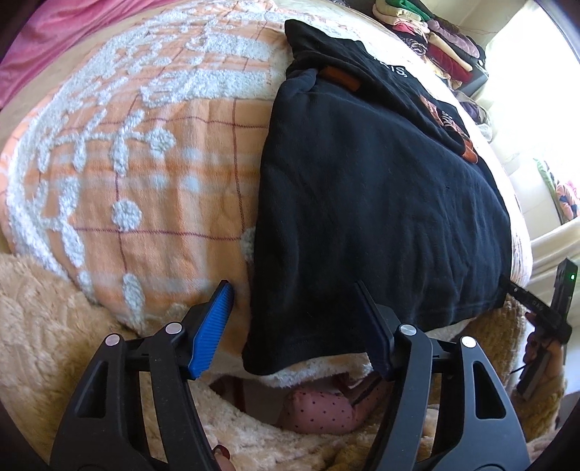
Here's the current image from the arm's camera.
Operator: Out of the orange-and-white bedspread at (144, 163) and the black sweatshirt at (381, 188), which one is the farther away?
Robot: The black sweatshirt.
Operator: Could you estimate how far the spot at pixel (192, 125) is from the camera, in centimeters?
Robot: Around 12.1 centimeters.
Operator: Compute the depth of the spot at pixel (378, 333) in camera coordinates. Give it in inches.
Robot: Around 2.8 inches.
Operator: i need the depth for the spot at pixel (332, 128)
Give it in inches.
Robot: Around 5.5 inches.
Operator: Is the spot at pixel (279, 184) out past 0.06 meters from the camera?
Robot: Yes.
